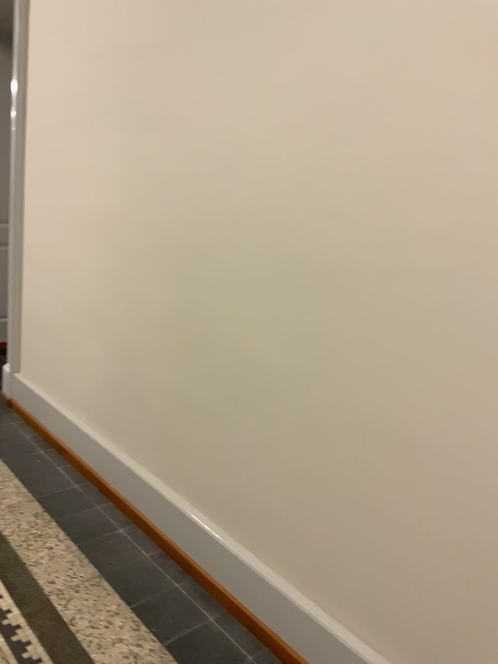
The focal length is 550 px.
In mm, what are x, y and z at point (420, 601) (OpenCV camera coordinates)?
(444, 714, 1418)

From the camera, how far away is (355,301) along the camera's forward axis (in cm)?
151

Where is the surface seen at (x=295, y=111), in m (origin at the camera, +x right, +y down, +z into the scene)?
(0.14, -0.63, 1.61)

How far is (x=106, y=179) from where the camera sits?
2.46 metres

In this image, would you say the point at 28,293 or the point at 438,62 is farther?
the point at 28,293

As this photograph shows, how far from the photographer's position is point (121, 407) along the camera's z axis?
8.17 ft

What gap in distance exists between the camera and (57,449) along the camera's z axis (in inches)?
112

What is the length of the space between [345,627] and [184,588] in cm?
64

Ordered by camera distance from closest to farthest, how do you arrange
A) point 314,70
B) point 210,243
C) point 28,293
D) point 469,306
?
point 469,306 → point 314,70 → point 210,243 → point 28,293

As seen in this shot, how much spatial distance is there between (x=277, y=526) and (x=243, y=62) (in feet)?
4.92

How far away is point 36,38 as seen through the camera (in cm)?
293

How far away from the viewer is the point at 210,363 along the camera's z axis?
1997 mm

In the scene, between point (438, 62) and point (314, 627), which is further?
point (314, 627)

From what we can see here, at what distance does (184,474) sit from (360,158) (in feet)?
4.49

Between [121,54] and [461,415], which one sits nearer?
[461,415]

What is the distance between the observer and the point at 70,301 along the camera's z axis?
2.83 m

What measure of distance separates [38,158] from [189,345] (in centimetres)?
162

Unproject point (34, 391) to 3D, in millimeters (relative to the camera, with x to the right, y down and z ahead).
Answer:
(-1255, 392, 3221)

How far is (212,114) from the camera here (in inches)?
74.4

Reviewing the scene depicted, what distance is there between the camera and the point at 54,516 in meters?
2.30

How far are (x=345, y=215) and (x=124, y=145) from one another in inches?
48.2

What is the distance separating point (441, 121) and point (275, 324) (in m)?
0.75

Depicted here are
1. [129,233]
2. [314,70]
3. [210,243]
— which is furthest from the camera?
[129,233]
